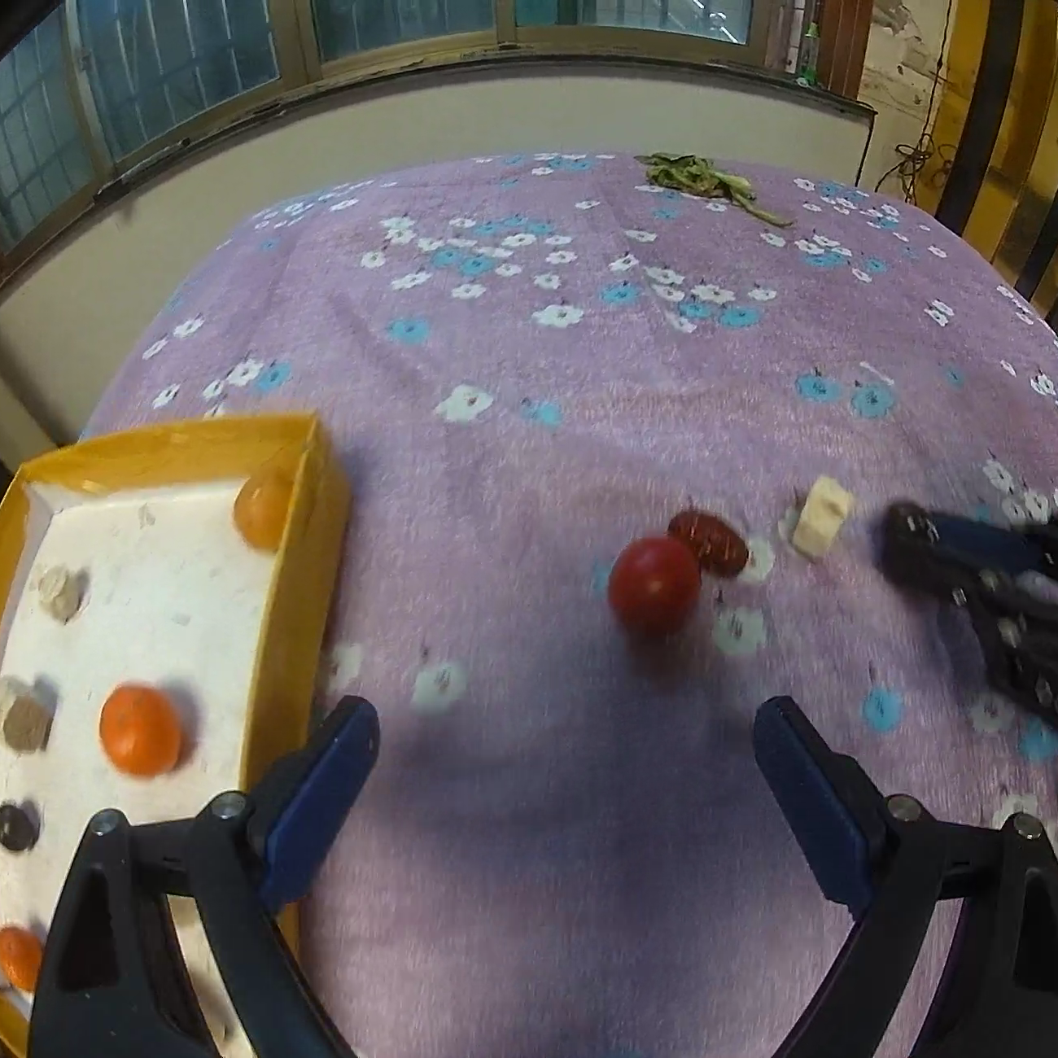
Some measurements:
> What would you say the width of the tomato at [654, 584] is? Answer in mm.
28 millimeters.
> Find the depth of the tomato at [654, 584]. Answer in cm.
14.6 centimeters.
